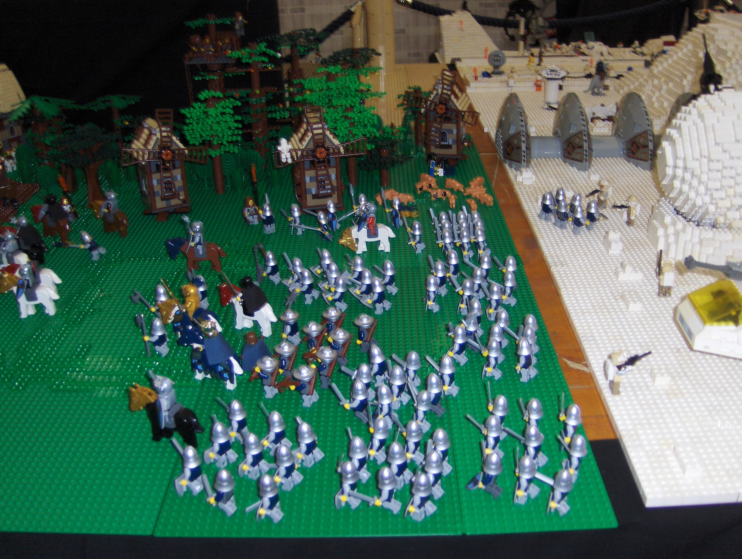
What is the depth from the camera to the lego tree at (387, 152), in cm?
131.3
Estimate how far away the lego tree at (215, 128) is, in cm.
127.9
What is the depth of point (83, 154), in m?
1.20
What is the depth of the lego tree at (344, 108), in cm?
130.2
